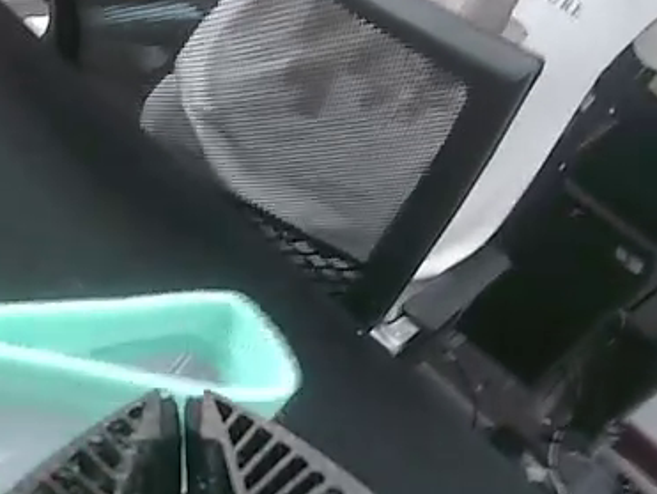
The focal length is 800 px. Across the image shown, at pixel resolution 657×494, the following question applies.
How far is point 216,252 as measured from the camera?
52.1 cm

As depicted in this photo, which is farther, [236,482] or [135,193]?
[135,193]

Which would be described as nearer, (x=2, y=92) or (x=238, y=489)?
(x=238, y=489)

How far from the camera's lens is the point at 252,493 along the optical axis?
0.11 metres

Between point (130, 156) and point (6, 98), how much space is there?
0.303 ft

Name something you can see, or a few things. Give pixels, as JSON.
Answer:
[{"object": "mesh chair", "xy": [314, 105]}]

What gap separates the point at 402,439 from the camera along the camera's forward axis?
470 mm

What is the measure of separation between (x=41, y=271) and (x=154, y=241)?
0.268 ft

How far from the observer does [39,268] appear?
0.44m

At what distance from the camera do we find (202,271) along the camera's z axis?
50.2 cm

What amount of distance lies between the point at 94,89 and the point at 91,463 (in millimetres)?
530

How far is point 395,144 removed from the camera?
0.63 meters

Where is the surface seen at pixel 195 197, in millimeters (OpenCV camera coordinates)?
(-92, -35, 555)

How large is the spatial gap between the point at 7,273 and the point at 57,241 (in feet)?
0.14

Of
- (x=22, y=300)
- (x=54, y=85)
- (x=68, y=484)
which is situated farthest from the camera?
(x=54, y=85)

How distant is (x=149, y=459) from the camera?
0.12 meters

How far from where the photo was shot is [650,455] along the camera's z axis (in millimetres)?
1774

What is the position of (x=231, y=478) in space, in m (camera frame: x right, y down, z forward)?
(-0.014, 0.034, 0.114)
